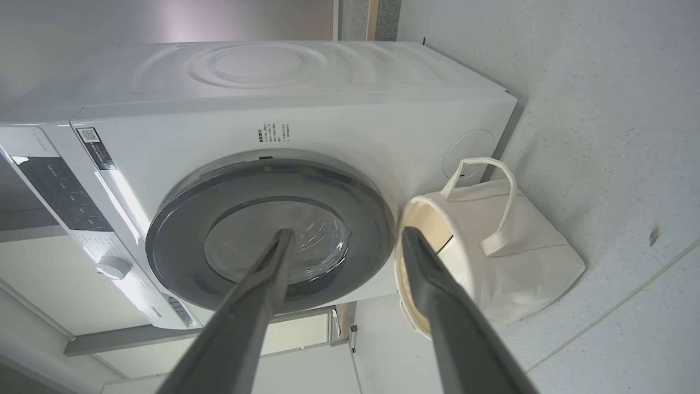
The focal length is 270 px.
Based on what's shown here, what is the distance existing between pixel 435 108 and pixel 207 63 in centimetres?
44.1

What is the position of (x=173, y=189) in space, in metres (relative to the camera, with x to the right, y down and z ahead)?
(-0.282, -0.011, 0.432)

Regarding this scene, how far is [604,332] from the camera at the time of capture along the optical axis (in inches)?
15.75

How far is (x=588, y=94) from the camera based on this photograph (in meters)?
0.393

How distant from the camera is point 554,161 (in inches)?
18.07

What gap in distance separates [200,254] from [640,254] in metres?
0.702

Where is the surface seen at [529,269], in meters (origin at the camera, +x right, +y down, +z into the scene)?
(0.271, 0.110, 0.398)

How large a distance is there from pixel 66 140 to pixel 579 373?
2.878ft

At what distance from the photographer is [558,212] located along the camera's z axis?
45.8cm

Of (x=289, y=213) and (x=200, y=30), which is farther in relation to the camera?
(x=200, y=30)

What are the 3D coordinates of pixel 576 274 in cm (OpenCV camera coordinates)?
(36.0, 12.4, 41.6)

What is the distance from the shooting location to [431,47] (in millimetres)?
763

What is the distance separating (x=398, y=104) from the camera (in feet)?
1.414

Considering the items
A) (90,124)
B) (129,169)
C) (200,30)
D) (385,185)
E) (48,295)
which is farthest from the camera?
(48,295)

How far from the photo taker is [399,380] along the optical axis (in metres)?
1.395

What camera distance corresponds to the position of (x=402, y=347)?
131.3 cm

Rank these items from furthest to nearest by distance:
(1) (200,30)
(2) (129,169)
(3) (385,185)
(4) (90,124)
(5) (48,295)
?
1. (5) (48,295)
2. (1) (200,30)
3. (3) (385,185)
4. (2) (129,169)
5. (4) (90,124)

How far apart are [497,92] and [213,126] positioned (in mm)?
496

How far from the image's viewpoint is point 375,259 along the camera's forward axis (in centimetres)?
64.0

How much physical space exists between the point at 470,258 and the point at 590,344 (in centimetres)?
27.6

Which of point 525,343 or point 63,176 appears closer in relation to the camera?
point 63,176

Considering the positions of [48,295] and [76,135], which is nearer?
[76,135]

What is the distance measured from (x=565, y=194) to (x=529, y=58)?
0.255 meters
